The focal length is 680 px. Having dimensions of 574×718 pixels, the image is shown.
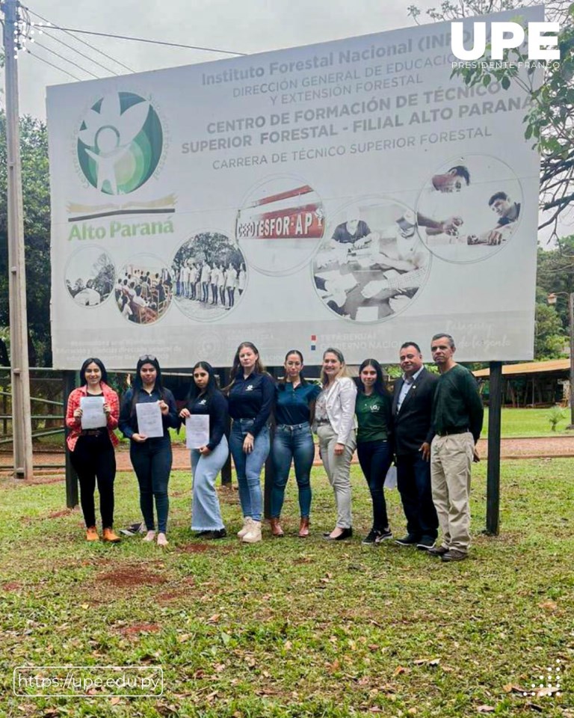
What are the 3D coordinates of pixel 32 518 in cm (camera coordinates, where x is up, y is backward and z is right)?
(-184, -787, -293)

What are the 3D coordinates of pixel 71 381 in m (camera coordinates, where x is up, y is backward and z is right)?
(-0.28, -8.32, -2.63)

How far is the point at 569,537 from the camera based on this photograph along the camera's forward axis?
6305 mm

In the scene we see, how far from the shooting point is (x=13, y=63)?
448 inches

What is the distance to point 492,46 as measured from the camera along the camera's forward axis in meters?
4.99

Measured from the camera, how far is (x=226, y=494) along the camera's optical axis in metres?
8.99

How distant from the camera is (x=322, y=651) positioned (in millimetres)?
3854

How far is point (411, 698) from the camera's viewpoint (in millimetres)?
3322

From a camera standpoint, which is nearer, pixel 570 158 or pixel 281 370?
pixel 570 158

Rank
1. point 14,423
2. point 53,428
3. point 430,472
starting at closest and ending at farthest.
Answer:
point 430,472 < point 14,423 < point 53,428

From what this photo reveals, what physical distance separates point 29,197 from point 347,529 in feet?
46.4

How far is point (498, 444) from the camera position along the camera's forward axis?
6551mm

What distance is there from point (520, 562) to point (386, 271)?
2964 millimetres

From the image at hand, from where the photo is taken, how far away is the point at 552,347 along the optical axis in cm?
4303

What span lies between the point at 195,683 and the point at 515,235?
4.76 m

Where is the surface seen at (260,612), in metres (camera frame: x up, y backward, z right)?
(-1.67, -4.48, -0.17)

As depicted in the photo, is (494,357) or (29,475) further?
(29,475)

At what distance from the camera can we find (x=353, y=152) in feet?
22.7

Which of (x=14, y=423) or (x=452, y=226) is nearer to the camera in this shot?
(x=452, y=226)

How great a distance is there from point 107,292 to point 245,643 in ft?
16.7

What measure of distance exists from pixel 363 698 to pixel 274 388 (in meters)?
3.43

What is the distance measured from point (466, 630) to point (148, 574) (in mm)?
2570

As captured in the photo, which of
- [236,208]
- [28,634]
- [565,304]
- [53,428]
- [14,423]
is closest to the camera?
[28,634]
